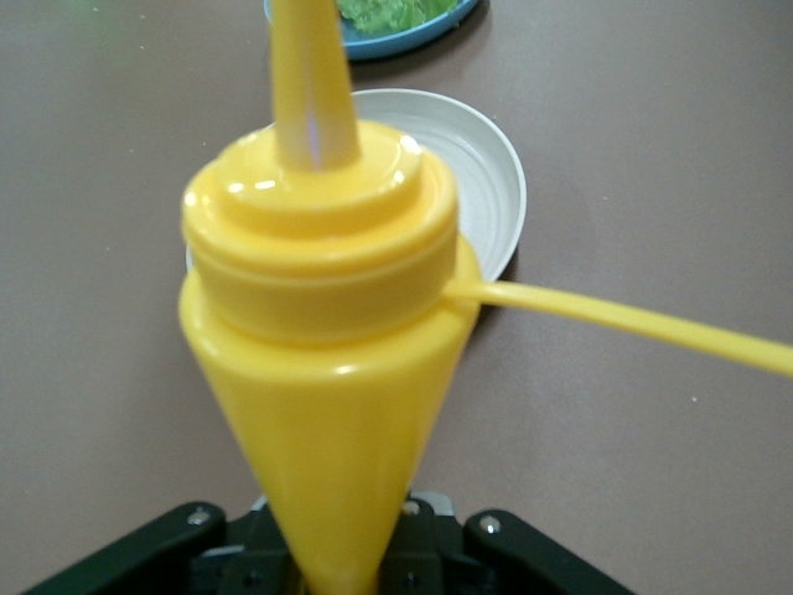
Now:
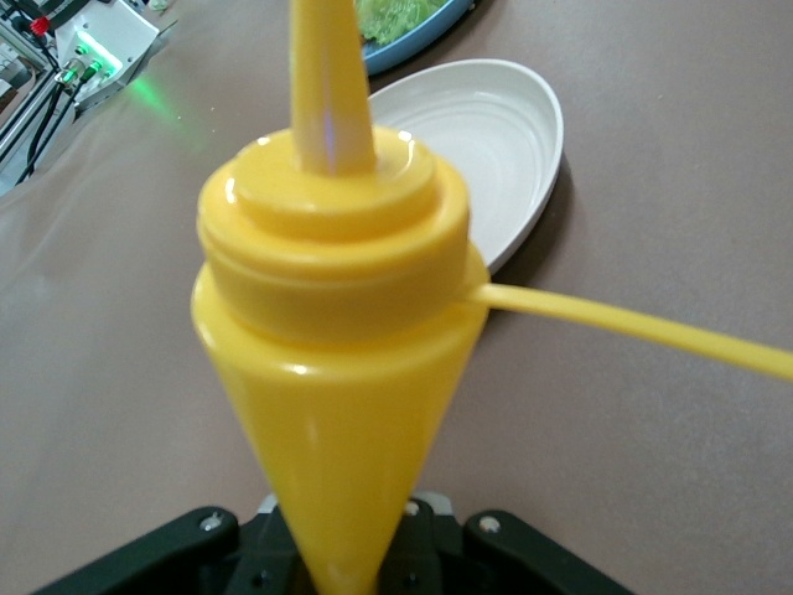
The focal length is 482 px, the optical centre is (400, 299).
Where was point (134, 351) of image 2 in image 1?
[15, 289]
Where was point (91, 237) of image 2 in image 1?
out of view
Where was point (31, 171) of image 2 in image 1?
out of view
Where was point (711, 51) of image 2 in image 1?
[648, 167]
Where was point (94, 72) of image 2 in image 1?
out of view
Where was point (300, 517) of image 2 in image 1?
on the gripper
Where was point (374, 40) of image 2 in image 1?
[352, 22]
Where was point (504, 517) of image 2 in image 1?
on the gripper
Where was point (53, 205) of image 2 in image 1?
out of view
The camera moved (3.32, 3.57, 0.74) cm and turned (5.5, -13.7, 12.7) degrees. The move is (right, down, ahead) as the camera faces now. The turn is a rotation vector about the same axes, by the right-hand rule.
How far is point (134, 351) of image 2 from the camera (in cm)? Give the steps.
Same point in image 1: (15, 289)
Lens distortion: small
Without the rotation = (15, 289) rotated by (-5.5, 13.7, -12.7) degrees = (183, 396)
Shift in x = 183 - 134 = 49 px
Pixels from centre = 183 - 400 = -217 px
Depth = (focal length · move right - pixels from centre · move ahead) / shift = (482 · 3.32 - (-217) · 0.74) / 49 = (1600.24 - (-160.58)) / 49 = 1760.82 / 49 = 35.9 cm
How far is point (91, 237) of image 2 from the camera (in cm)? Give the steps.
Same point in image 1: out of view, so can't triangulate
Estimated depth ≈ 54.3 cm
